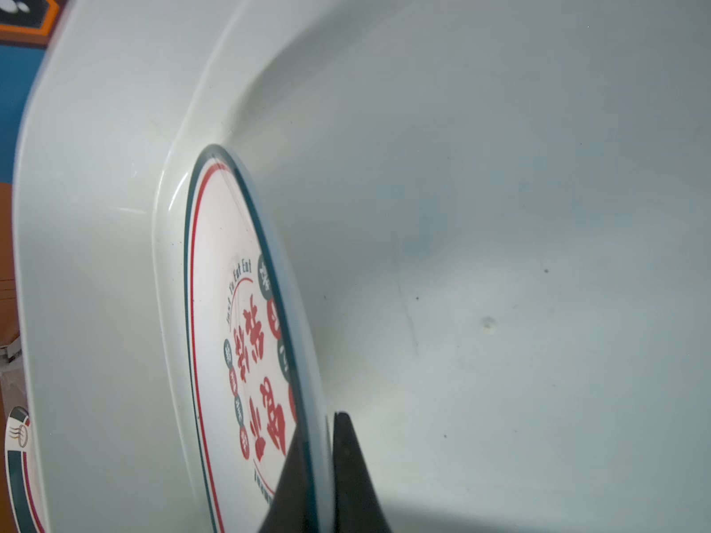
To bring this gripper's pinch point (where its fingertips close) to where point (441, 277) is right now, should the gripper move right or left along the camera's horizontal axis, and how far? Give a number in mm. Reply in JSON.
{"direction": "right", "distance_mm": 48}

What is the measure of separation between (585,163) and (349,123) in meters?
0.09

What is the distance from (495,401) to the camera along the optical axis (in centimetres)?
12.9

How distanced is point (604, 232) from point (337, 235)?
0.10m

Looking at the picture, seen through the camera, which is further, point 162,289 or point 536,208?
point 162,289

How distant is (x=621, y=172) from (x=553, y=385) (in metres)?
0.07

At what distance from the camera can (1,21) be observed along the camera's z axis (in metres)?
0.10

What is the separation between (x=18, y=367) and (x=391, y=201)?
2.244ft

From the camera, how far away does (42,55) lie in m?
0.12

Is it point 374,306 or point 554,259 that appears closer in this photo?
point 554,259

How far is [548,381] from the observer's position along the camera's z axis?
0.395ft

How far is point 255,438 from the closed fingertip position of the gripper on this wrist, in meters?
0.07

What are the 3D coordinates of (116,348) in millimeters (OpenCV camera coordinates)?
(-164, 53, 189)

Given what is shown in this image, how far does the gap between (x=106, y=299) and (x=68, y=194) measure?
0.07 m

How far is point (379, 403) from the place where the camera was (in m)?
0.15

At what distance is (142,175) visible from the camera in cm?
18.6

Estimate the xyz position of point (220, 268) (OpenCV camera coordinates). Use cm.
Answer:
(-7.6, 0.1, 16.0)

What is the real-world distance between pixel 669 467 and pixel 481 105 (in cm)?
12.9

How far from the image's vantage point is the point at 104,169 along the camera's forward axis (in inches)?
6.68

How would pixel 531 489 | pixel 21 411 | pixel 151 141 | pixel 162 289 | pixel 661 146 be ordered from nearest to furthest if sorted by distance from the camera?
pixel 661 146 < pixel 531 489 < pixel 151 141 < pixel 162 289 < pixel 21 411

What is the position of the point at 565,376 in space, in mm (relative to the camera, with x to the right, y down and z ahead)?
(75, 37, 118)

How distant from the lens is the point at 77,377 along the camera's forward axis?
0.17 meters

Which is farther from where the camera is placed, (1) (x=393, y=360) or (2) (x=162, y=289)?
(2) (x=162, y=289)

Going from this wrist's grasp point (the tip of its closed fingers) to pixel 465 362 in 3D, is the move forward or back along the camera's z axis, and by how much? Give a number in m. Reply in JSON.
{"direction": "forward", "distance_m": 0.038}

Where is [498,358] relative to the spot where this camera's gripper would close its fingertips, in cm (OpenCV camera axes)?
(6.8, -1.4, 3.2)

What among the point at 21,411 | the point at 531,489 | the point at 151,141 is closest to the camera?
the point at 531,489

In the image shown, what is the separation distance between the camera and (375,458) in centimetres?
15.6
